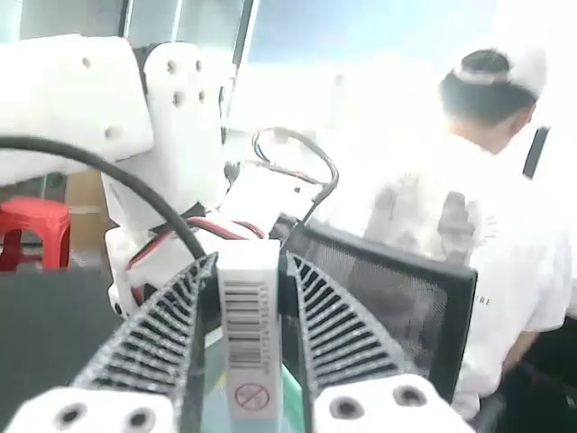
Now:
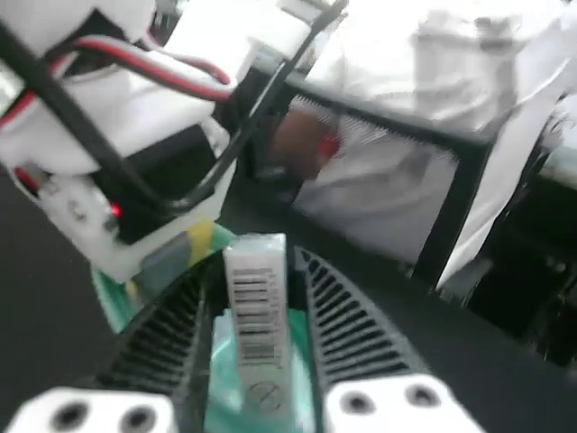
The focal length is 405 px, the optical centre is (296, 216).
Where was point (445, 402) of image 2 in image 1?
on the gripper
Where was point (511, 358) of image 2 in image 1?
out of view
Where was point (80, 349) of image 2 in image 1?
out of view
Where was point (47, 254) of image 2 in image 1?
hidden
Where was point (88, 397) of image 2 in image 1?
on the gripper
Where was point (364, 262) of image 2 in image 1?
hidden
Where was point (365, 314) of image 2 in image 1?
on the gripper
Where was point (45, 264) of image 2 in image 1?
hidden
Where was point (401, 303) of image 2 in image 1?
out of view
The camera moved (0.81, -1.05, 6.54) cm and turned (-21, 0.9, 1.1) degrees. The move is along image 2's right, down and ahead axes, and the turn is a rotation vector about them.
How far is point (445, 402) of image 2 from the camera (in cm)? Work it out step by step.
Match in image 1: it moves with the camera, so can't triangulate
Estimated depth ≈ 7.5 cm
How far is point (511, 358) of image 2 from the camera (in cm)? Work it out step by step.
Match in image 1: out of view, so can't triangulate
Estimated depth ≈ 35.6 cm
